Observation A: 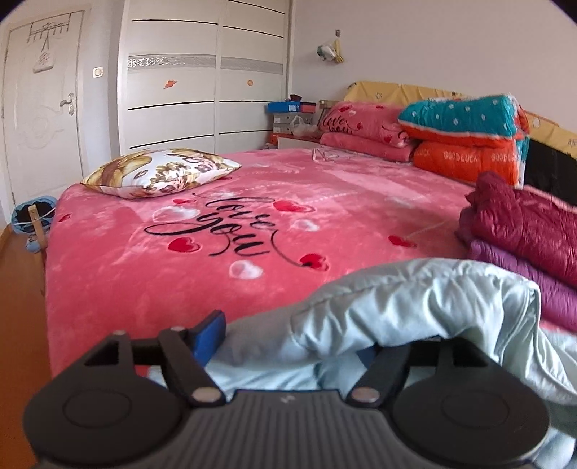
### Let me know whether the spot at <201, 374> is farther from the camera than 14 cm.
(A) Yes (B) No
B

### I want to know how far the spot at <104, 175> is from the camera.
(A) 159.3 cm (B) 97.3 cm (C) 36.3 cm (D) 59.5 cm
D

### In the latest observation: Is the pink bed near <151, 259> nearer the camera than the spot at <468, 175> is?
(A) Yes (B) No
A

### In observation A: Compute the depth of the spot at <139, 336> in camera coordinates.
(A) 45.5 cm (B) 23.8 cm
B

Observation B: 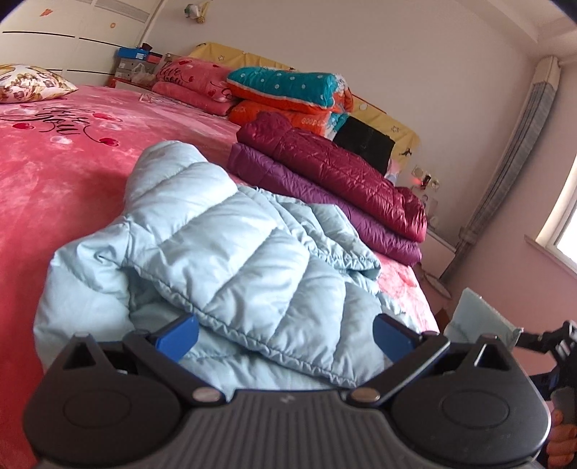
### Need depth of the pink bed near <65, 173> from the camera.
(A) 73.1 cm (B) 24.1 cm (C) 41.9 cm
B

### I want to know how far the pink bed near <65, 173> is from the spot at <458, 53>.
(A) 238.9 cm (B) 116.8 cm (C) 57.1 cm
A

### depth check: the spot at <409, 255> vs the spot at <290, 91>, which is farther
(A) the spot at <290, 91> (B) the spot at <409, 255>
A

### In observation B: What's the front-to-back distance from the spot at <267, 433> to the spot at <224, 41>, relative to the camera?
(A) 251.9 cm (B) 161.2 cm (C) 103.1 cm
B

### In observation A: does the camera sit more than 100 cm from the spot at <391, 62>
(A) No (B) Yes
B

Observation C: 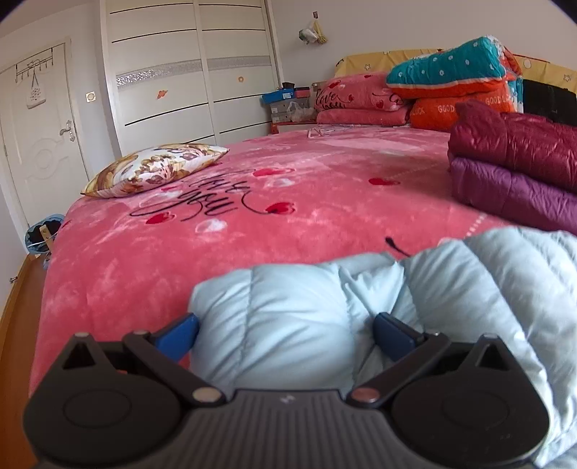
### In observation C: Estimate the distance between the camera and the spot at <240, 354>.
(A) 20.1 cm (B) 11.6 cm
B

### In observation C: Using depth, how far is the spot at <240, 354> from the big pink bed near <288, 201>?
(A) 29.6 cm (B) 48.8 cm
A

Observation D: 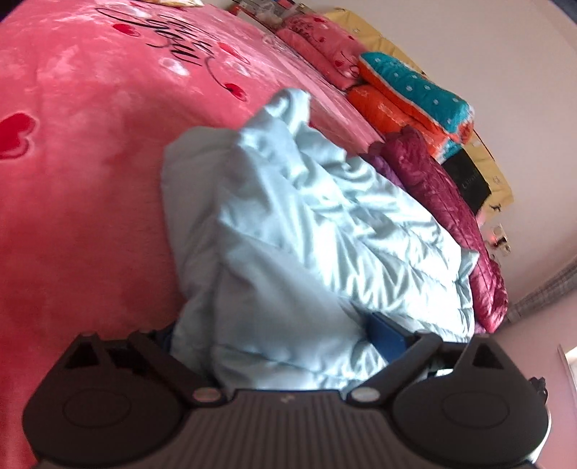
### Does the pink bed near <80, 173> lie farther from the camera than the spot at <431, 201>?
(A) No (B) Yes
A

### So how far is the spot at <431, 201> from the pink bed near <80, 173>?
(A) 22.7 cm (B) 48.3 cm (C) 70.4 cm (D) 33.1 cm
B

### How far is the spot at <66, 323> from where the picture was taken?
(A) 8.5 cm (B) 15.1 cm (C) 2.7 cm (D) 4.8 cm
A

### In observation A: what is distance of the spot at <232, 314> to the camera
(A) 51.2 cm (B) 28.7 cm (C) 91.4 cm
B

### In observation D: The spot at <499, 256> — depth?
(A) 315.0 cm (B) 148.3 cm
B

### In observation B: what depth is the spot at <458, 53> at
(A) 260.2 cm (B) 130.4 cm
B

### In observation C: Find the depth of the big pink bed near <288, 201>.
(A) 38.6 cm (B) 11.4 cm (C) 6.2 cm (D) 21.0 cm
A

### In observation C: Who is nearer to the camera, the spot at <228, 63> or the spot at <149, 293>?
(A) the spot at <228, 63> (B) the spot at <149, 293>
B

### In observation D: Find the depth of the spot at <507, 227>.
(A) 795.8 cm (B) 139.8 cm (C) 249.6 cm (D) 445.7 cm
B

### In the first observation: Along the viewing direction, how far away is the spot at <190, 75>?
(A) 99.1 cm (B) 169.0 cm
B

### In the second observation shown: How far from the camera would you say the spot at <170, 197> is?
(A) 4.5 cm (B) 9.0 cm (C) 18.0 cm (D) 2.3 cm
C

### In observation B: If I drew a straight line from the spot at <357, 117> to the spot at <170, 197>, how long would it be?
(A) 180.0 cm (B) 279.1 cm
A

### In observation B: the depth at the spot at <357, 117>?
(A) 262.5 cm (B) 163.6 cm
B

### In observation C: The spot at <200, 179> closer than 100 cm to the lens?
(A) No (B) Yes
B

